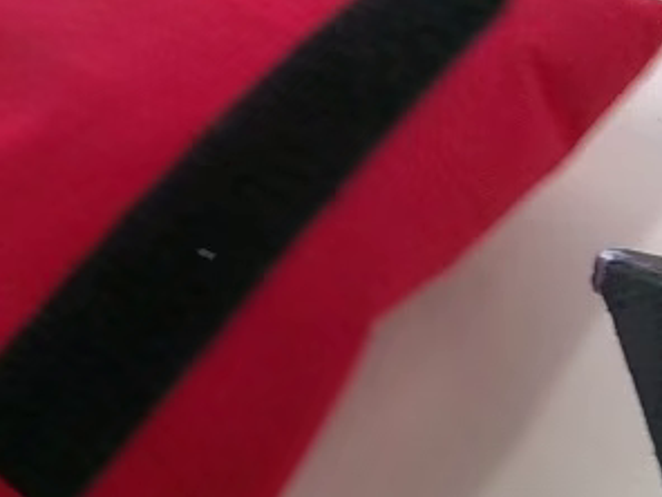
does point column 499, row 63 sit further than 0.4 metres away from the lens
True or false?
False
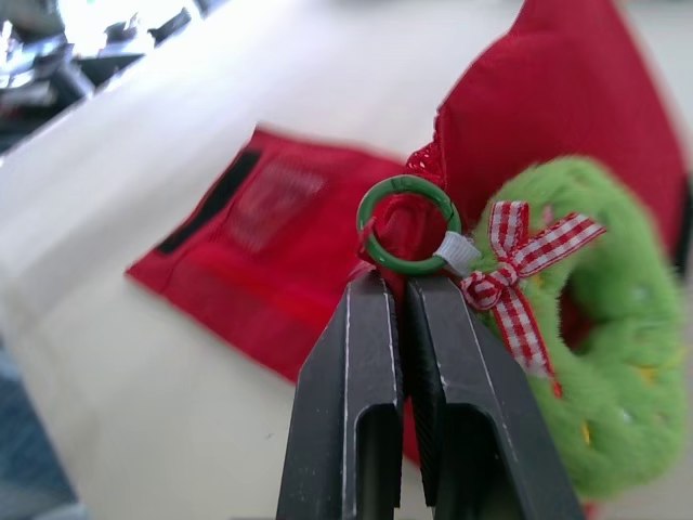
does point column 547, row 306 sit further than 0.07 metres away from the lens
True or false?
True
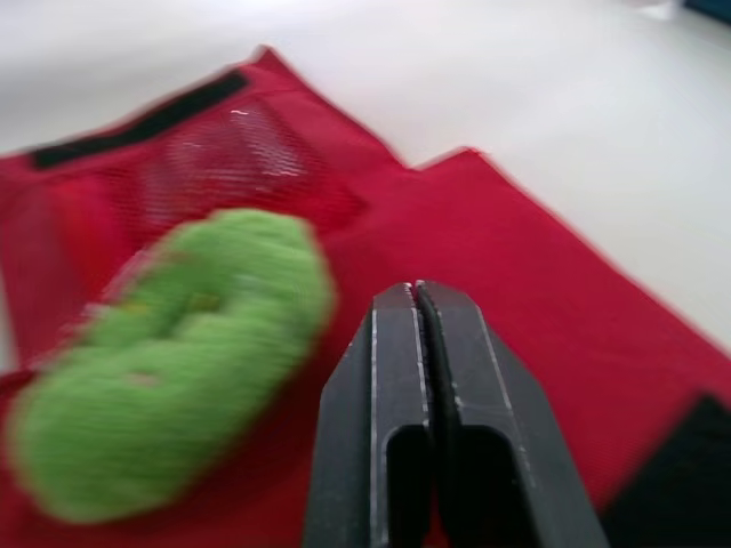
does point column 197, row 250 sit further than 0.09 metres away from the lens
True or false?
True
